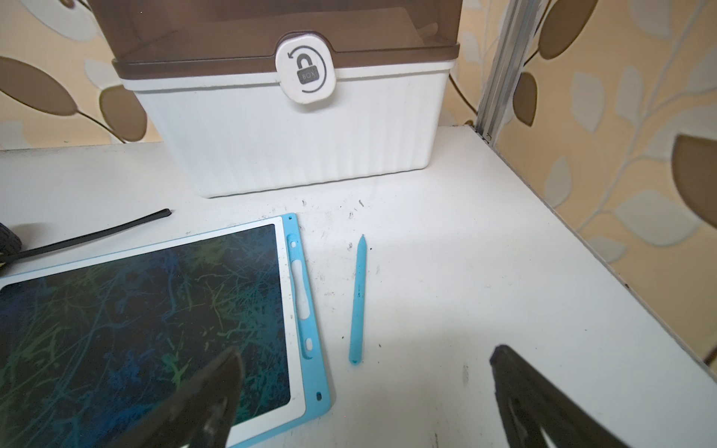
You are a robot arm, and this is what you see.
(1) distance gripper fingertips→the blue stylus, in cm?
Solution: 10.5 centimetres
